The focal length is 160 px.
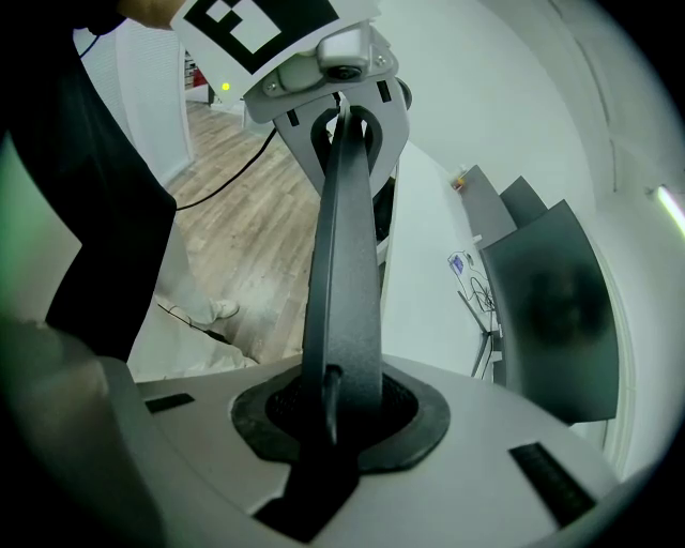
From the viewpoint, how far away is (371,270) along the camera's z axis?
0.237 feet

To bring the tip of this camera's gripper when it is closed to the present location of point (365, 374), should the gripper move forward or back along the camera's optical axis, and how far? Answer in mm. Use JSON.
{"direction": "back", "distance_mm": 53}

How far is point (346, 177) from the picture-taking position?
10.0 cm

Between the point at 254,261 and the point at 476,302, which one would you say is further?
the point at 254,261

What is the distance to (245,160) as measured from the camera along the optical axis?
134.7 cm

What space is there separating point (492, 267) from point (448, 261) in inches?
6.66

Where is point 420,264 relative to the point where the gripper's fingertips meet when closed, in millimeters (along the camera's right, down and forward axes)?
(251, -77, 386)

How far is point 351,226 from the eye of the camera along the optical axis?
84 millimetres

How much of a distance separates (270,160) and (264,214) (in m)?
0.826

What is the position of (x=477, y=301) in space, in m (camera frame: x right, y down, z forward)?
(0.583, 0.127, 0.582)

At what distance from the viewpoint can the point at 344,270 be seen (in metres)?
0.070

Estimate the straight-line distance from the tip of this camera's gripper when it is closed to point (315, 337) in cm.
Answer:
5.6

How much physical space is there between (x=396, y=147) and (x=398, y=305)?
0.355 meters

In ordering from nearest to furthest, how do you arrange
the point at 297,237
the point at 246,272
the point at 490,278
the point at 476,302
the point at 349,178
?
the point at 349,178
the point at 490,278
the point at 476,302
the point at 246,272
the point at 297,237

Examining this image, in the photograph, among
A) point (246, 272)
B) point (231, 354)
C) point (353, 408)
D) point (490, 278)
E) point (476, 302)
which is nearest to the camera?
point (353, 408)

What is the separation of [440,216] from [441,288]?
423 millimetres

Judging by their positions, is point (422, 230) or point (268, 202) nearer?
point (422, 230)

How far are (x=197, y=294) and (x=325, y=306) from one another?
931 millimetres

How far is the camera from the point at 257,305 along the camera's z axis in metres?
0.937

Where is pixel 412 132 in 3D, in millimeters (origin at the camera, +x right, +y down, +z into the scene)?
(779, -1606, 1419)

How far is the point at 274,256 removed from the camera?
110.3cm

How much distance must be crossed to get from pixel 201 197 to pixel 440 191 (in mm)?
1824

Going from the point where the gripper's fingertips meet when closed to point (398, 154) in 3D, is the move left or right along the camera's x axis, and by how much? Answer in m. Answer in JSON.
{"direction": "right", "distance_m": 0.051}

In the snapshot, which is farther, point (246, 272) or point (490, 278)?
point (246, 272)

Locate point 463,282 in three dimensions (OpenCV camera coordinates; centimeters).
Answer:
(49.7, 4.0, 58.1)

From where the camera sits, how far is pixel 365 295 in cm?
6.7

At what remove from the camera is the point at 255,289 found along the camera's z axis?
96.7cm
